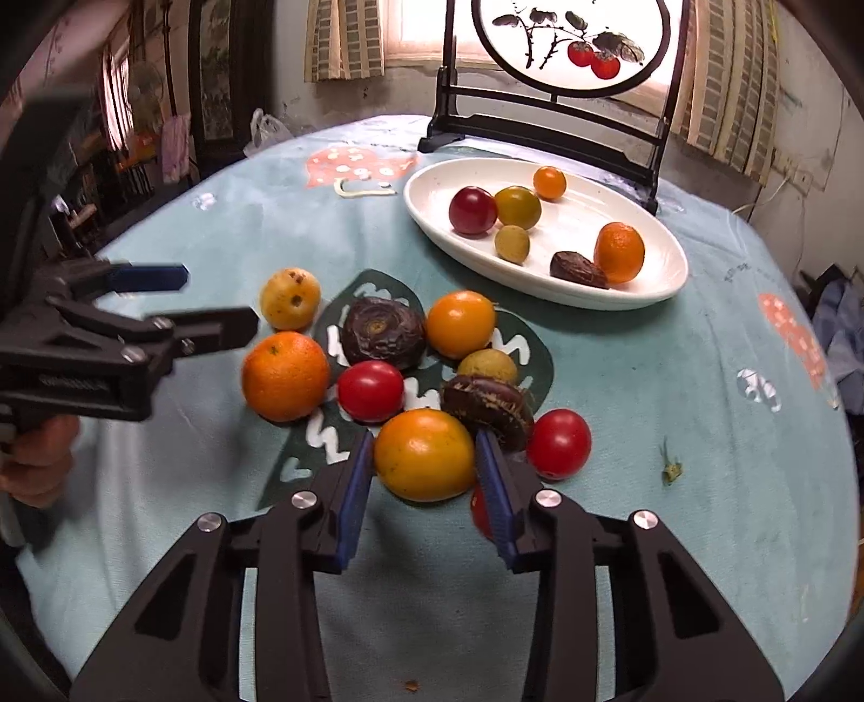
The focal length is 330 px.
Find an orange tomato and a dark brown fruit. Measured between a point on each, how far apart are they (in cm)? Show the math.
Orange tomato: at (460, 323), depth: about 16.2 cm
Dark brown fruit: at (379, 330), depth: about 16.5 cm
Gap in the image plane: about 4.0 cm
Depth gap = 16.5 - 16.2 = 0.3 cm
Total distance = sqrt(gap in the image plane^2 + depth gap^2) = sqrt(4.0^2 + 0.3^2) = 4.0 cm
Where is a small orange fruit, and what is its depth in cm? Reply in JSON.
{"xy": [286, 371], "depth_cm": 13.4}
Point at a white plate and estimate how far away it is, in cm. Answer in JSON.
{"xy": [571, 223], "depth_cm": 28.6}
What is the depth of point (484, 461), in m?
0.10
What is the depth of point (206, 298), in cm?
20.8
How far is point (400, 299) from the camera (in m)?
0.21
